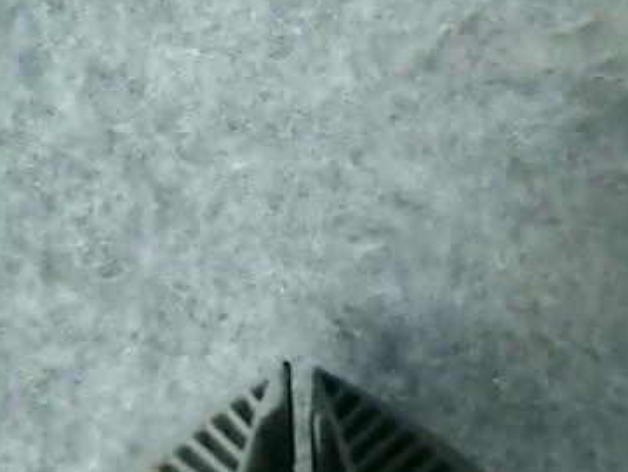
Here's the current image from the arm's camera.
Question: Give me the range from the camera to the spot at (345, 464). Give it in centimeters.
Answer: About 10.6 centimeters from the camera.

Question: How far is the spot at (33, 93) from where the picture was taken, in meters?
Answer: The spot at (33, 93) sits about 0.174 meters away.

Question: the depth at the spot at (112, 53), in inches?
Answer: Roughly 6.9 inches.

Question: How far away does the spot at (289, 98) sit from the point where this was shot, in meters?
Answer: The depth is 0.165 meters.

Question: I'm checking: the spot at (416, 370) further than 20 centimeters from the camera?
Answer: nope

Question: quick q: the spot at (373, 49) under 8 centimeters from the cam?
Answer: nope

